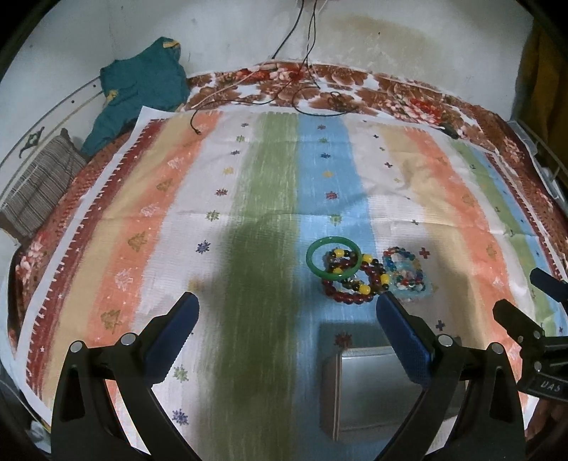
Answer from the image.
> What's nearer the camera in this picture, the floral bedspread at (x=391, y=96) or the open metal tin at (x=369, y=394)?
The open metal tin, by the look of it.
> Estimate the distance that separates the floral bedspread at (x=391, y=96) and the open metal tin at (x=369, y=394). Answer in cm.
About 88.6 cm.
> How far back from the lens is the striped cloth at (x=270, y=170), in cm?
Roughly 39.8 cm.
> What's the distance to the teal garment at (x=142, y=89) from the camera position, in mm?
Depth: 516 mm.
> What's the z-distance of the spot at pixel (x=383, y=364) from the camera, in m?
About 0.203 m.
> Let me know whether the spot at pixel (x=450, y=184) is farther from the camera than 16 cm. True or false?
true
